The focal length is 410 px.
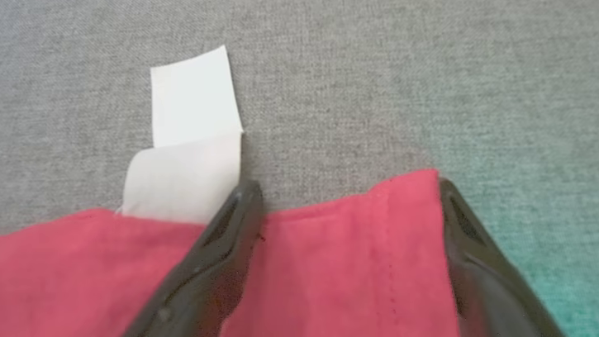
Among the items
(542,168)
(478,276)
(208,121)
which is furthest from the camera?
(208,121)

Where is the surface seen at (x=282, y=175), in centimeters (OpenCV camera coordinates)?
(-0.4, 0.2, 10.9)

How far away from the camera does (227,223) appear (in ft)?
0.308

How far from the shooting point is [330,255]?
0.319 feet

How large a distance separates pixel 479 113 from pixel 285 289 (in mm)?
68

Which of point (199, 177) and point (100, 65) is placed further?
point (100, 65)

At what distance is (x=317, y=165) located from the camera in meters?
0.109

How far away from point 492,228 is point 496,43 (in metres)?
0.056

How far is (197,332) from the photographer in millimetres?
72

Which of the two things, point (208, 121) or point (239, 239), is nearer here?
point (239, 239)

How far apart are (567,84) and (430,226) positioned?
2.30 inches

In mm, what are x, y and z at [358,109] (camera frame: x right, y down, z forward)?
(17, -17, 113)

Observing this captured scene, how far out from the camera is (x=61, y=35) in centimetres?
15.1

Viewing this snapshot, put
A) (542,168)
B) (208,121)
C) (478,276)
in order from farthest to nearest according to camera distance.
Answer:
(208,121) > (542,168) > (478,276)

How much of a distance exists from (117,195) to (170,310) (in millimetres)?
55

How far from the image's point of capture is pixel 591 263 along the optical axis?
86 mm

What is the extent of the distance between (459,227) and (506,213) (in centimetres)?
1.8

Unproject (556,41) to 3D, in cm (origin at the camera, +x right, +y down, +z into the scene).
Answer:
(7.4, -3.7, 11.0)

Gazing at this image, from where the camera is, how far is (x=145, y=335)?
6.8 centimetres

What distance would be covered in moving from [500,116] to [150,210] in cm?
9.5

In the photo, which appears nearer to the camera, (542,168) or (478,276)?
(478,276)

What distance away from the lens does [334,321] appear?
0.296ft

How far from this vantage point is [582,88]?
10.2cm
